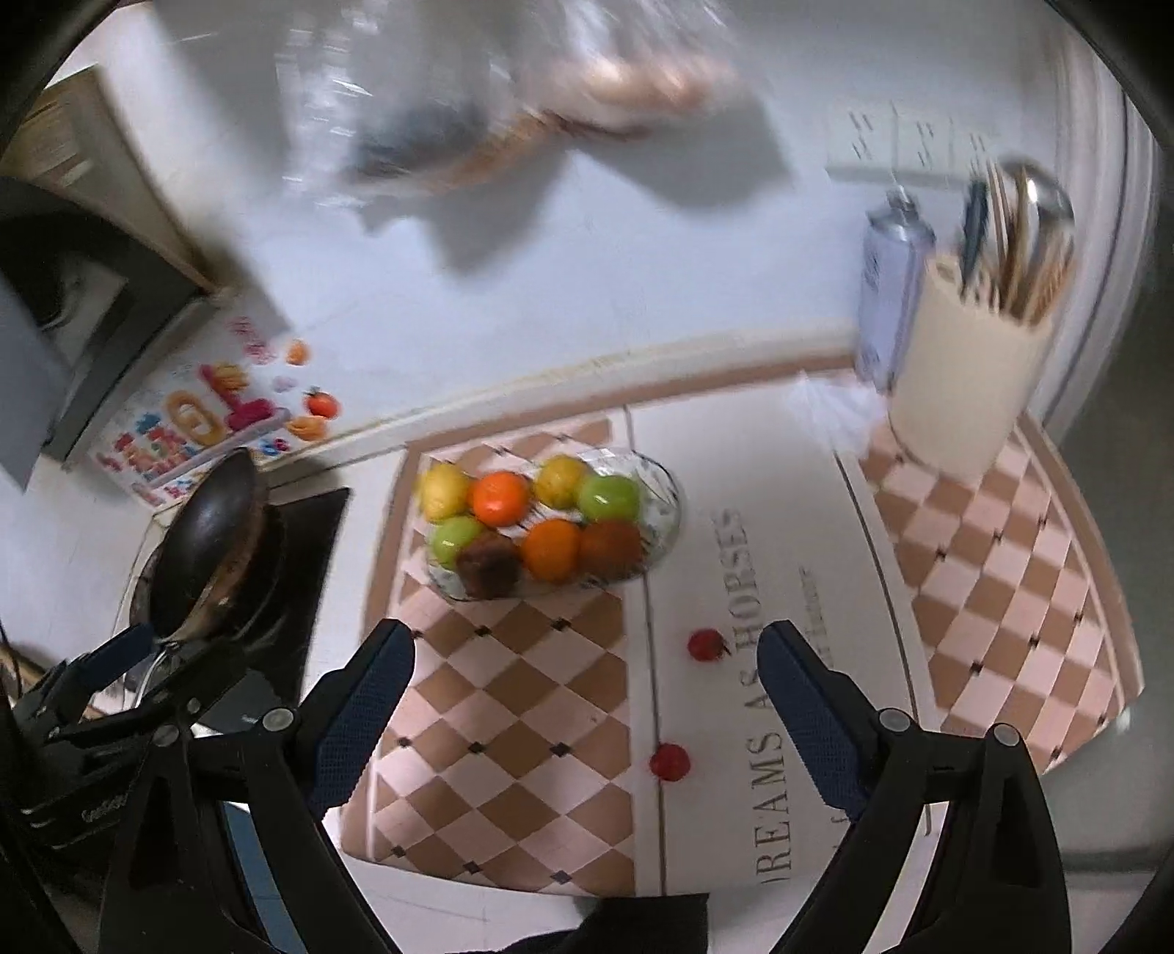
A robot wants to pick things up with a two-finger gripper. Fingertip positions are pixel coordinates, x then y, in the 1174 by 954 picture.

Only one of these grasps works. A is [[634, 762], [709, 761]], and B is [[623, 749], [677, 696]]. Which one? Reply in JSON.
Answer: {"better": "A", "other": "misses"}

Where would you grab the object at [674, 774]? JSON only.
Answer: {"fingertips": [[663, 791], [679, 732]]}

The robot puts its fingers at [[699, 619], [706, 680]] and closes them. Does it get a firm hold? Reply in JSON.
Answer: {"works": true}

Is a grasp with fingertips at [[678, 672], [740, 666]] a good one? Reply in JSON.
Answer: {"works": false, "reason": "slips"}

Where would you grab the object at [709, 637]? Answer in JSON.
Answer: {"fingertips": [[677, 651], [738, 644]]}

